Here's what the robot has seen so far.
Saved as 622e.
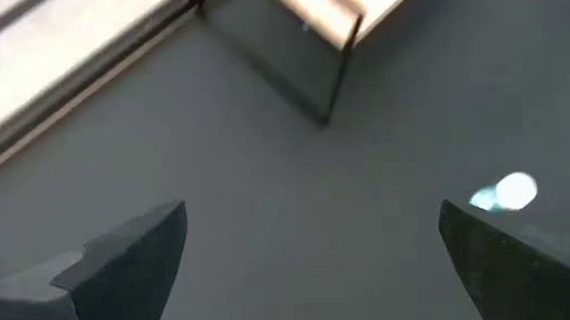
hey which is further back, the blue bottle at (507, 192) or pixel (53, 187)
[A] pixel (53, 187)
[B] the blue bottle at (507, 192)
[A]
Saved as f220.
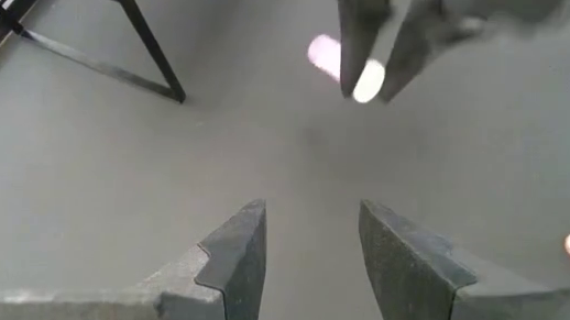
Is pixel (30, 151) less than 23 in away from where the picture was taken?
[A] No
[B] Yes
[B]
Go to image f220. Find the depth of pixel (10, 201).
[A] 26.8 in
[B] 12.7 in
[B]
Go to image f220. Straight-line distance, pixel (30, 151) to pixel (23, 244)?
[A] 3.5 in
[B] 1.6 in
[A]
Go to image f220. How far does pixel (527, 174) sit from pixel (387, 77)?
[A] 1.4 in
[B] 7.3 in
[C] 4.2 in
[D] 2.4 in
[B]
